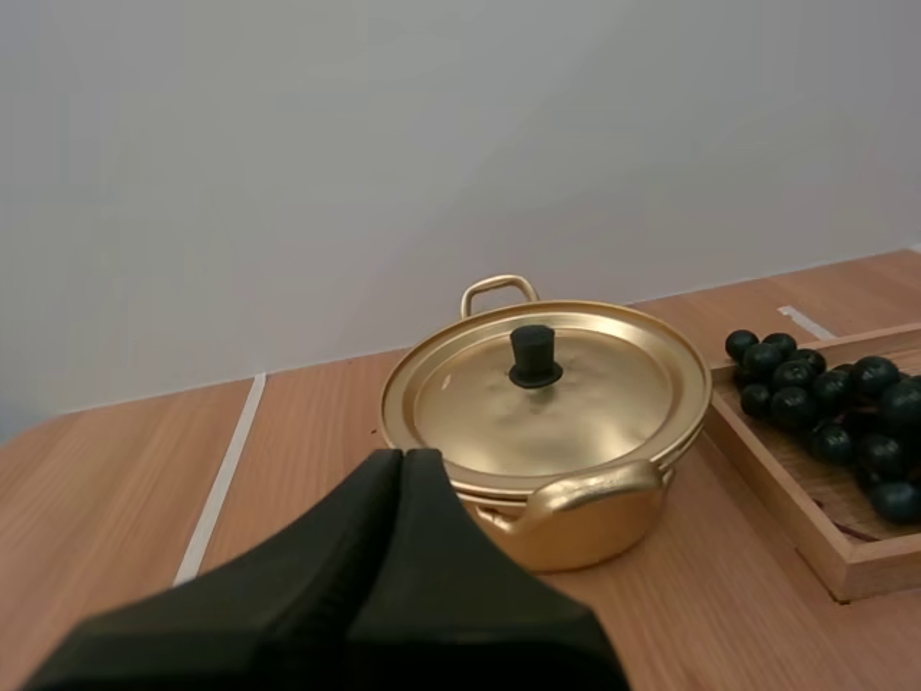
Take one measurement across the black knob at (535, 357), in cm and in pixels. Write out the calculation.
Actual size ≈ 3.2 cm
Edges: (535, 324), (535, 387)
Size in pixels = 387 - 324 = 63 px
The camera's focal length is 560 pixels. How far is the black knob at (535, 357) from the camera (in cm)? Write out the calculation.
Distance from the camera = focal length · actual size / size in pixels = 560 · 3.2 / 63 = 28.4 cm
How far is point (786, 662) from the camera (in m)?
0.222
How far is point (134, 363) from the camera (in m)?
0.483
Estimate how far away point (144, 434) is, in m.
0.448
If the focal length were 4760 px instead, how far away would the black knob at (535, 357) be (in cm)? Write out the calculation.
Distance from the camera = focal length · actual size / size in pixels = 4760 · 3.2 / 63 = 241.8 cm
